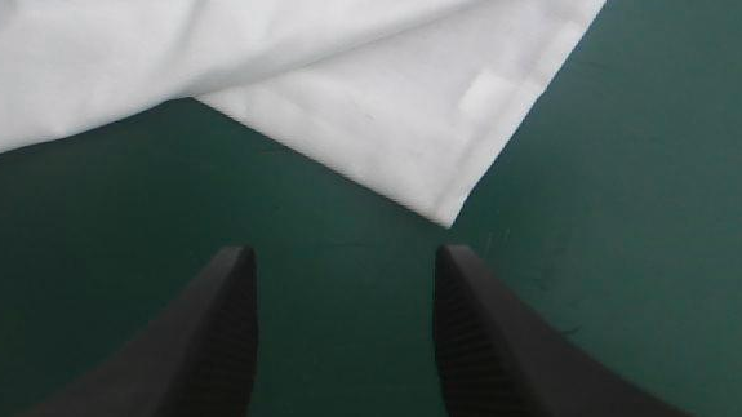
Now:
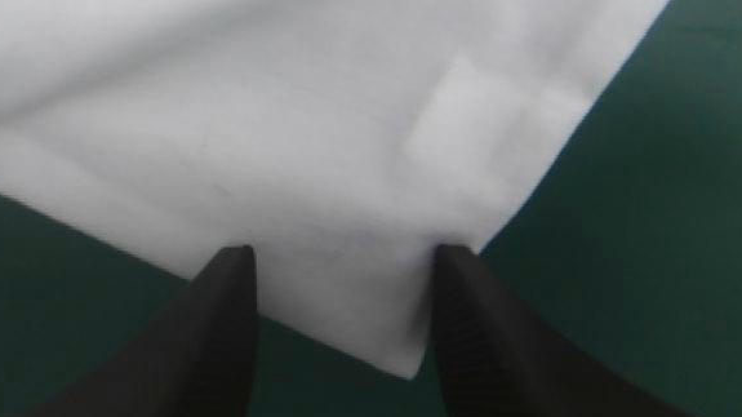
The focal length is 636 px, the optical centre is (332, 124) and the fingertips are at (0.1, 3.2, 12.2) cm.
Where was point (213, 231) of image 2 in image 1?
[361, 138]
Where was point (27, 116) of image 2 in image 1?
[274, 78]
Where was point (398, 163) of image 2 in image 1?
[454, 112]
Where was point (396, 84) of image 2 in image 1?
[456, 76]
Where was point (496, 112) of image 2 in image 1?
[500, 92]
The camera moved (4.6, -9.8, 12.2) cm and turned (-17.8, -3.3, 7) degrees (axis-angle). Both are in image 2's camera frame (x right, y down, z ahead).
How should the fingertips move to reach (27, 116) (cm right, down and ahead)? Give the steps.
Match in image 1: (274, 78)
Lens distortion: small
Without the rotation = (274, 78) rotated by (17.8, 3.3, -7) degrees = (290, -125)
Shift in x = 290 - 27 = 263 px
Pixels from centre = 290 - 332 = -42 px
Depth = (focal length * move right - pixels from centre * move ahead) / shift = (636 * 4.6 - (-42) * 12.2) / 263 = (2925.6 - (-512.4)) / 263 = 3438 / 263 = 13.1 cm
Right of the camera = (x - centre x) * depth / focal length = (27 - 332) * 13.1 / 636 = -6.3 cm
Down from the camera = (y - centre y) * depth / focal length = (116 - 124) * 13.1 / 636 = -0.2 cm
Offset = (right, down, depth) - fingertips = (-6.3, -0.2, 13.1) - (0.1, 3.2, 12.2) = (-6.4, -3.4, 0.9) cm
Between the fingers? no
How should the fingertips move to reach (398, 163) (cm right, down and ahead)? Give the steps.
Match in image 1: (454, 112)
Lens distortion: small
Without the rotation = (454, 112) rotated by (17.8, 3.3, -7) degrees = (486, -113)
Shift in y = -113 - 163 = -276 px
Pixels from centre = -113 - 124 = -237 px
Depth = (focal length * move down - pixels from centre * move ahead) / shift = (636 * (-9.8) - (-237) * 12.2) / (-276) = (-6232.8 - (-2891.4)) / (-276) = -3341.4 / (-276) = 12.1 cm
Right of the camera = (x - centre x) * depth / focal length = (398 - 332) * 12.1 / 636 = 1.3 cm
Down from the camera = (y - centre y) * depth / focal length = (163 - 124) * 12.1 / 636 = 0.7 cm
Offset = (right, down, depth) - fingertips = (1.3, 0.7, 12.1) - (0.1, 3.2, 12.2) = (1.2, -2.5, -0.1) cm
Between the fingers? no
